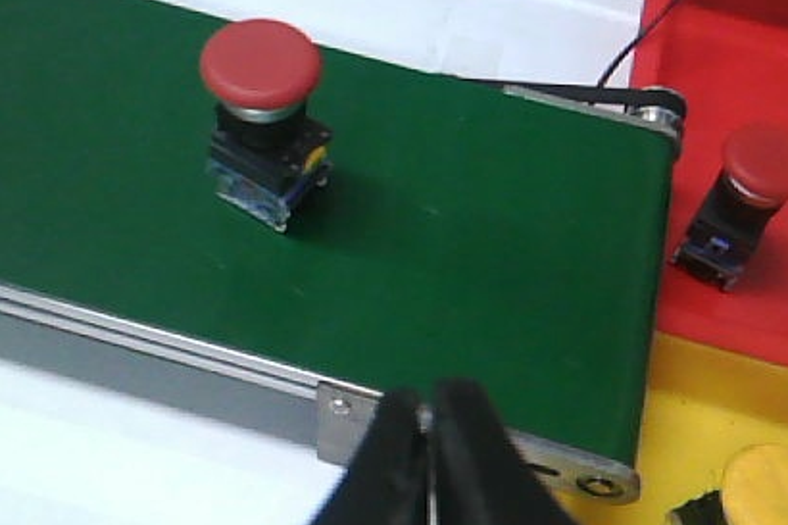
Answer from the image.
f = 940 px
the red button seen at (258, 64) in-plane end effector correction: 2.2 inches left, 0.2 inches up
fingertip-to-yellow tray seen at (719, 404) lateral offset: 4.8 inches right
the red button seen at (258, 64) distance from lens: 11.8 inches
